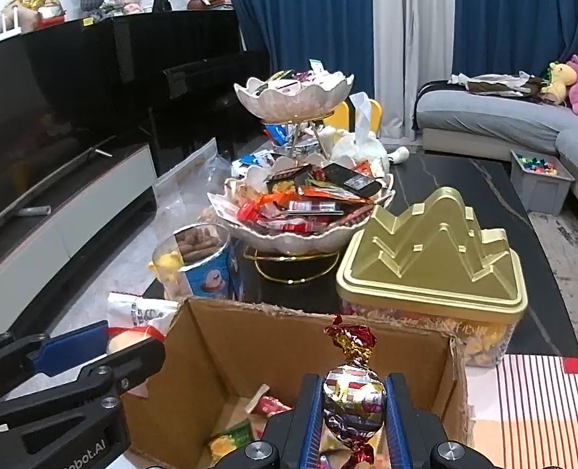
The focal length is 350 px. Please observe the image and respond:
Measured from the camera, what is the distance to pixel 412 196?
0.717 m

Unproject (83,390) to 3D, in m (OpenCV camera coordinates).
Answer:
(-0.079, 0.052, 0.105)

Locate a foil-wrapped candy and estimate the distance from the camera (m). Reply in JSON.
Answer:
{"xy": [353, 401], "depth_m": 0.099}

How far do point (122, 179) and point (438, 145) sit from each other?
1.529 m

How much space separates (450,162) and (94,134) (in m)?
1.628

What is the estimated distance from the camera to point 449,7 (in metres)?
1.860

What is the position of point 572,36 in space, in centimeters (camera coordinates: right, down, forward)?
(181.1, -150.5, 156.9)

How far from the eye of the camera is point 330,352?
0.271 m

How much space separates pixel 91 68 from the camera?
1.427 metres

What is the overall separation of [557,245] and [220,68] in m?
1.919

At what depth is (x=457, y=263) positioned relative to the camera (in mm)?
308

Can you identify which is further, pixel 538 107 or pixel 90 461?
pixel 538 107

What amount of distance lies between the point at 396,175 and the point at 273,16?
82.08 inches

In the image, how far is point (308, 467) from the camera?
6.8cm

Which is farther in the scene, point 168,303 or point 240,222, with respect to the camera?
point 240,222

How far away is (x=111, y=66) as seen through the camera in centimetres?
147.5

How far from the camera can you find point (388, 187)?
0.521 metres

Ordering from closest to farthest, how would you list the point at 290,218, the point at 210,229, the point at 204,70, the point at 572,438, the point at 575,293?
the point at 572,438
the point at 210,229
the point at 290,218
the point at 575,293
the point at 204,70
